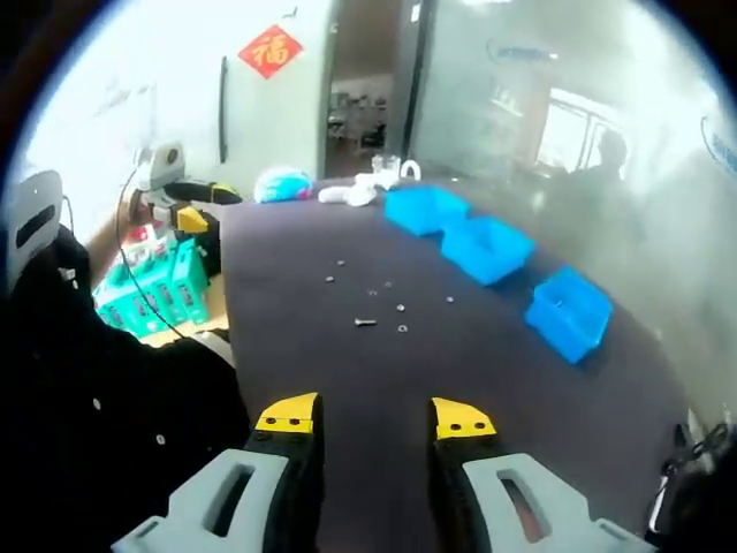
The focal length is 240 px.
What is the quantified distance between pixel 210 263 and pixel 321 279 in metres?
1.45

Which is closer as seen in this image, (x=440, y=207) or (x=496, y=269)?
(x=496, y=269)

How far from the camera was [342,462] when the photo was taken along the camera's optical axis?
0.16m

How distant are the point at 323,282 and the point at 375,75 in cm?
138.5

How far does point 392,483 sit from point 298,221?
1.521ft

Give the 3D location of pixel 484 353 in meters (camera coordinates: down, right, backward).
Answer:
(0.080, 0.120, -0.260)

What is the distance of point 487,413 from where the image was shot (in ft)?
0.66

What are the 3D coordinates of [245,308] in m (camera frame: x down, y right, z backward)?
(0.030, -0.172, -0.276)

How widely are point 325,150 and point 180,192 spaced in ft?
5.08

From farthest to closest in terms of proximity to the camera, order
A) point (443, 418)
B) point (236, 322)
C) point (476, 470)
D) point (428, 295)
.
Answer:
point (428, 295)
point (236, 322)
point (443, 418)
point (476, 470)

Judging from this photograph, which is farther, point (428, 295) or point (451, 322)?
point (428, 295)

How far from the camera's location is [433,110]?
0.70m

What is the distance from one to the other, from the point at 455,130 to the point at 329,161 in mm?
1187

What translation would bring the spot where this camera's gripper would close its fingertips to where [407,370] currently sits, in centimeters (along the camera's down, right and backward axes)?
(3.2, 1.5, -11.0)

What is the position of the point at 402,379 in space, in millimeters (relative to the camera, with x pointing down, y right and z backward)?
(94, 21, -229)

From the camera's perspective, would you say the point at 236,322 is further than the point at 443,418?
Yes

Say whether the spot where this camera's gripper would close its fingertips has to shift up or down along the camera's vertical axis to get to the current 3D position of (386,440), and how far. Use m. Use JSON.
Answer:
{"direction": "down", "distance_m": 0.078}

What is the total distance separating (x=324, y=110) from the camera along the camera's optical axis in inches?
53.28

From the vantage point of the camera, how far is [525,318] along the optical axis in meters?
0.31

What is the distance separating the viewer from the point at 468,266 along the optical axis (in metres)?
0.38

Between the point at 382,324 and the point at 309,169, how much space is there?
168.6 centimetres

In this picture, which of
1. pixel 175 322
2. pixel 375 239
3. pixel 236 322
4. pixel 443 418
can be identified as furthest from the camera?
pixel 175 322

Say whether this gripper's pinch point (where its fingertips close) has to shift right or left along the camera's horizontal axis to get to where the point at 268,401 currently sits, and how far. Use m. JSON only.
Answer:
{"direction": "left", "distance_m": 0.116}

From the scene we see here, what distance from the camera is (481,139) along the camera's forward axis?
23.73 inches

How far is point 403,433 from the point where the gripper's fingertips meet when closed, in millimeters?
95

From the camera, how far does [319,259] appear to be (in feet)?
1.22

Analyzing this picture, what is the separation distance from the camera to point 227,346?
363 millimetres
